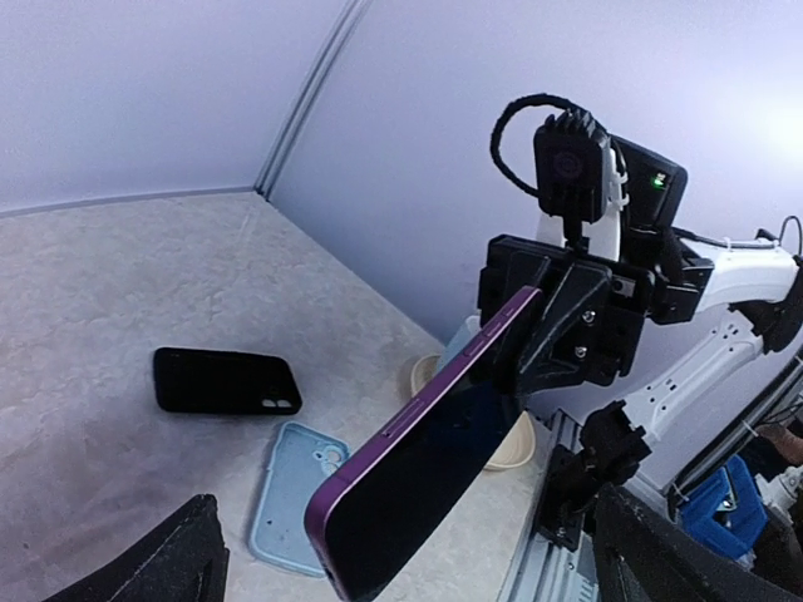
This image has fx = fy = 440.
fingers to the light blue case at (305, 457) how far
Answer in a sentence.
From the end effector fingertips to the light blue case it is 33.6 cm.
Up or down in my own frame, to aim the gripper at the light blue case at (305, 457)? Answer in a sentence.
In gripper coordinates, the vertical direction toward the light blue case at (305, 457) is down.
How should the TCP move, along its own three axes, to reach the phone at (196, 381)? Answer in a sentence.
The fingertips will meet the phone at (196, 381) after a gripper-frame move of 20.0 cm left, 15.6 cm down and 25.8 cm forward.
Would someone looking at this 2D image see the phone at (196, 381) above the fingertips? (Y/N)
Y.
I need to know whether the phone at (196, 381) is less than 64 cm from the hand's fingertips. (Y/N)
Y
